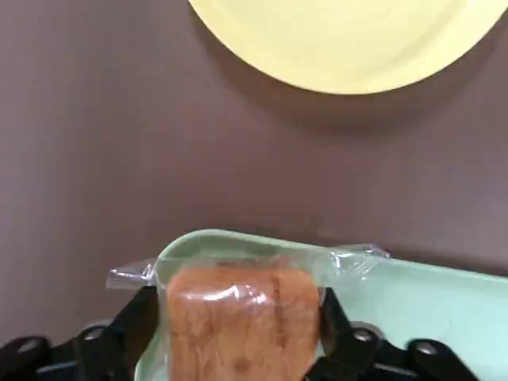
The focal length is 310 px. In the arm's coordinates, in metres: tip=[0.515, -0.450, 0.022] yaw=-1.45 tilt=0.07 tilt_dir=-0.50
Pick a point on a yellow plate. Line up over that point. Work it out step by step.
Yellow plate: at (336, 47)
Where the gripper would land: (239, 294)
Error right in the image ≈ 0.052 m
Error up in the image ≈ 0.129 m
Image right, in the arm's axes = (cos(yaw), sin(yaw)) = (cos(-1.45), sin(-1.45)) = (0.121, -0.993)
Image up, in the arm's axes = (-sin(yaw), cos(yaw)) = (0.993, 0.121)
Move = error right · image right + error up · image up = 0.052 · (0.121, -0.993) + 0.129 · (0.993, 0.121) = (0.134, -0.036) m
Goal = tip + move = (0.515, -0.450) + (0.134, -0.036) = (0.649, -0.486) m
Length of the move = √(0.134² + (-0.036)²) = 0.139 m
Lined up already (within 0.02 m)? 0.139 ≥ 0.02, so no
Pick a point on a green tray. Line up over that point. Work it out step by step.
Green tray: at (456, 307)
Where the gripper would land: (239, 294)
Error right in the image ≈ 0.130 m
Error up in the image ≈ -0.019 m
Image right, in the arm's axes = (cos(yaw), sin(yaw)) = (cos(-1.45), sin(-1.45)) = (0.121, -0.993)
Image up, in the arm's axes = (-sin(yaw), cos(yaw)) = (0.993, 0.121)
Move = error right · image right + error up · image up = 0.130 · (0.121, -0.993) + (-0.019) · (0.993, 0.121) = (-0.003, -0.131) m
Goal = tip + move = (0.515, -0.450) + (-0.003, -0.131) = (0.512, -0.581) m
Length of the move = √((-0.003)² + (-0.131)²) = 0.131 m
Lined up already (within 0.02 m)? 0.131 ≥ 0.02, so no
